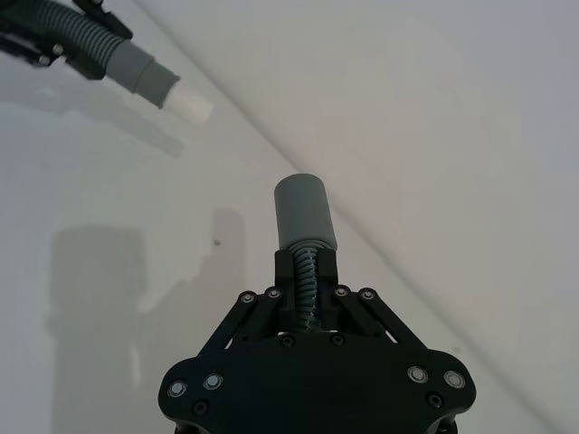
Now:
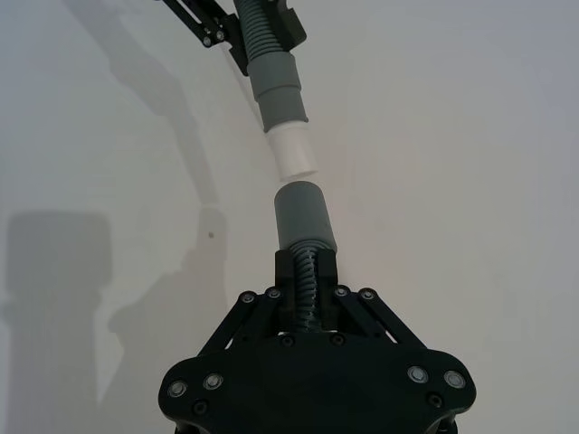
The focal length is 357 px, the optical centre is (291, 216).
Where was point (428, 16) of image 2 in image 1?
out of view
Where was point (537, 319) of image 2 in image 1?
out of view
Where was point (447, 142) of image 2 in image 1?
[426, 48]
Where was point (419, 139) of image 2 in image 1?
[395, 58]
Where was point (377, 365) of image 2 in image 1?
on the gripper
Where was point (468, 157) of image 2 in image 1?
[455, 56]
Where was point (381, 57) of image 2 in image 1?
out of view
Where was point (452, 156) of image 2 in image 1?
[438, 62]
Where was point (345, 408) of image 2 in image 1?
on the gripper
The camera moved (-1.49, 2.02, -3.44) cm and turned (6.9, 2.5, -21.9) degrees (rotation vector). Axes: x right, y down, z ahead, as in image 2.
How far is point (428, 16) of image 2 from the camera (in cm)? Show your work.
In image 1: out of view, so can't triangulate
Depth by eye ≈ 40.3 cm
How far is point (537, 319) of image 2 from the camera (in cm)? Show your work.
In image 1: out of view, so can't triangulate
Depth by eye ≈ 38.3 cm
